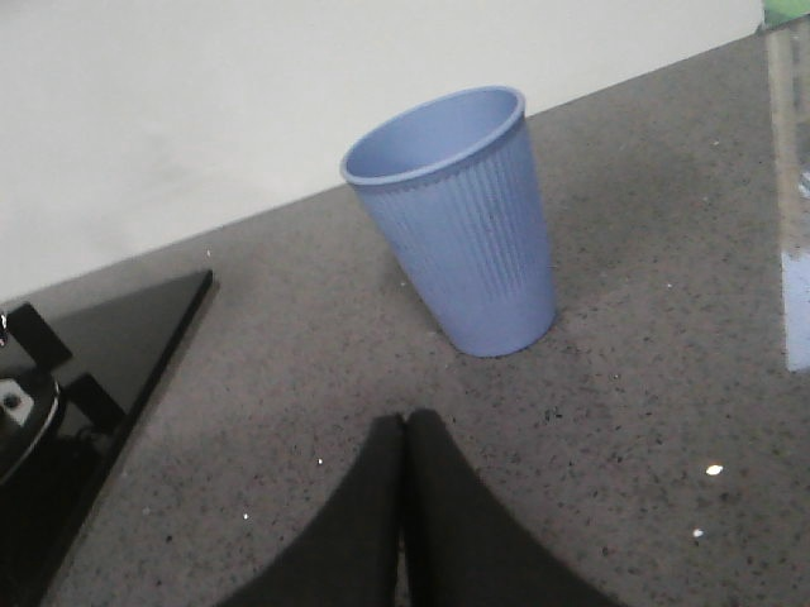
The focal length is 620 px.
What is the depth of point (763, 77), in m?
0.429
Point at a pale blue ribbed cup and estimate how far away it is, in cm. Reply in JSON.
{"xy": [443, 176], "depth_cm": 23.0}
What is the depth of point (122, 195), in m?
0.585
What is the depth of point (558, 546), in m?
0.209
